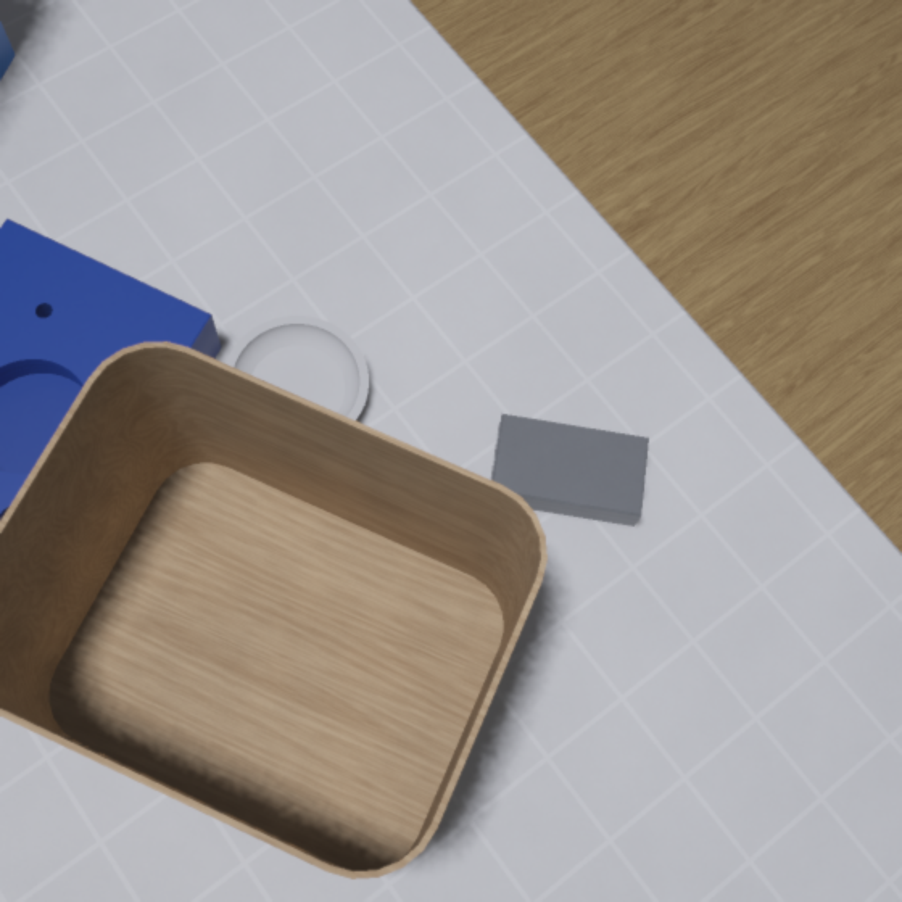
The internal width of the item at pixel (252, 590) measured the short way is 10.9 centimetres.
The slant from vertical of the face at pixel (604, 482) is 90 deg.
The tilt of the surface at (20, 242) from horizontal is 0 deg.
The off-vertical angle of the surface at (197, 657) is 90 deg.
